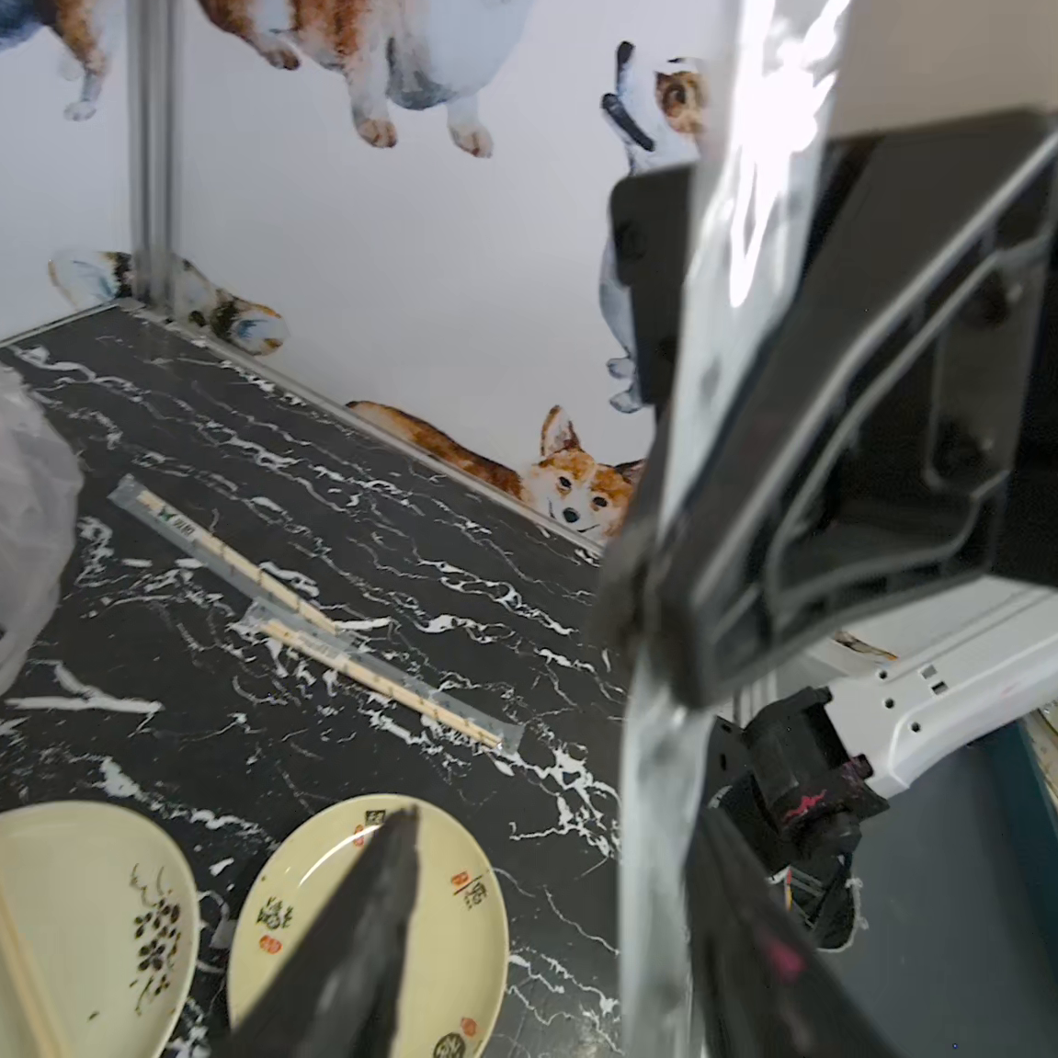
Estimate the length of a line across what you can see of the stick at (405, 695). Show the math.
Actual size ≈ 19.9 cm
Edge pixels: (261, 622), (500, 743)
Size in the image = √((500 - 261)² + (743 - 622)²) = 268 px
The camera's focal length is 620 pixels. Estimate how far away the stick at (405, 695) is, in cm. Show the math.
Depth = focal length · actual size / size in the image = 620 · 19.9 / 268 = 46.0 cm
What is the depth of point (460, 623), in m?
0.54
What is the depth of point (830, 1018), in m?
0.06
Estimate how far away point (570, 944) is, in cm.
39.3
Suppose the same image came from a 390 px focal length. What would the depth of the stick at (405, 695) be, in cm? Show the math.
Depth = focal length · actual size / size in the image = 390 · 19.9 / 268 = 29.0 cm
